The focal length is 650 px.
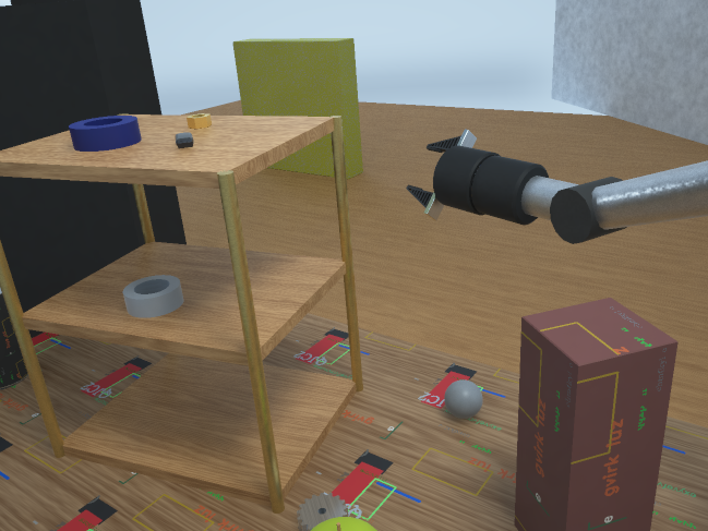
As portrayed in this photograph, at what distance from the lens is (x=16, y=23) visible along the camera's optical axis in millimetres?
906

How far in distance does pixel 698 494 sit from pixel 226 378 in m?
0.496

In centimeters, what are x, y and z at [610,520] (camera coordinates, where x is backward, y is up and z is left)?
(-46.6, -18.4, -18.5)

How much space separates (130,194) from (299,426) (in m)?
1.628

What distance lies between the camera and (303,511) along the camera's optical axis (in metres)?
0.559

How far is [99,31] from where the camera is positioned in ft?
6.295

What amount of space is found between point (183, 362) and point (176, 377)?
0.109 ft

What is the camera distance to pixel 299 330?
0.878m

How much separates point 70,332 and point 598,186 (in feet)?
1.668

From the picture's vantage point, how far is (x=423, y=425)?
0.673 m

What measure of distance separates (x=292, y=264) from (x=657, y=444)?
0.379 meters

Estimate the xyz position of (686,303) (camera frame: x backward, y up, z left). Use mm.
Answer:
(-2102, -125, -1086)

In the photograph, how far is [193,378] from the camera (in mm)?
766

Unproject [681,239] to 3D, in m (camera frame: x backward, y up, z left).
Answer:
(-2.584, 0.105, -1.313)

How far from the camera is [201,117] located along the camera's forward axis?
23.92 inches

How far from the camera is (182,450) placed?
648 mm

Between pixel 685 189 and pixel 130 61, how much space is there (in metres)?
1.877

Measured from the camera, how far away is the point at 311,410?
69.2cm
